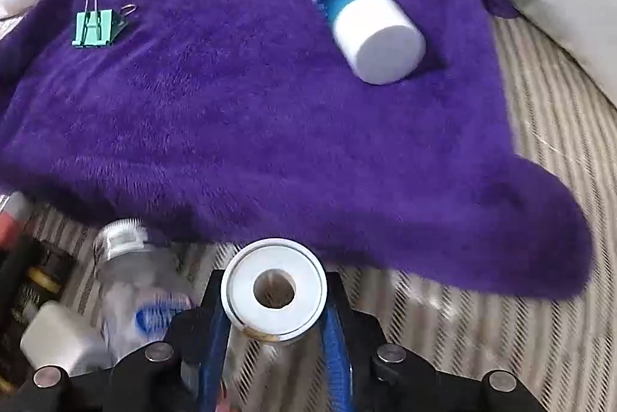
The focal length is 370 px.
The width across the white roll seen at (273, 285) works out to 2.9 centimetres.
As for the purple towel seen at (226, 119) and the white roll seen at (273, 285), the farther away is the purple towel.
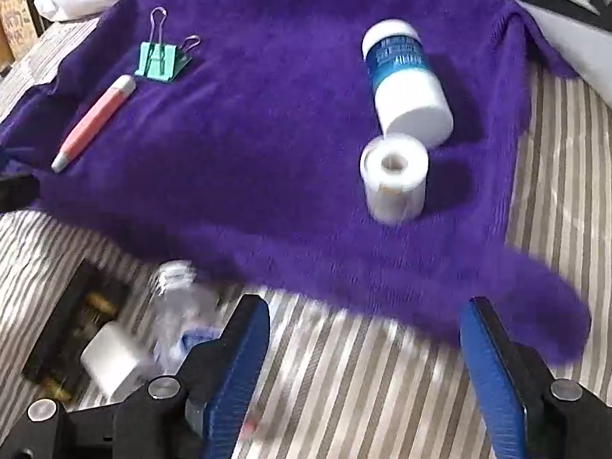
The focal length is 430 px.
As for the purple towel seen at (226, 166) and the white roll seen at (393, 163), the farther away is the purple towel.
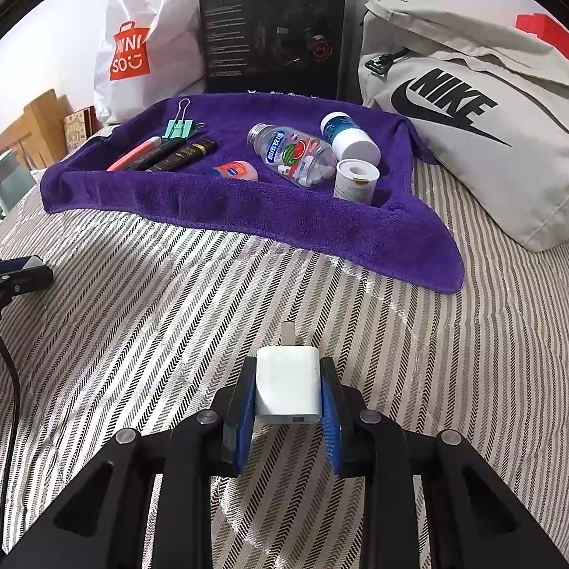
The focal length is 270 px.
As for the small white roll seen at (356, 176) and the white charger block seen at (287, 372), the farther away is the small white roll.
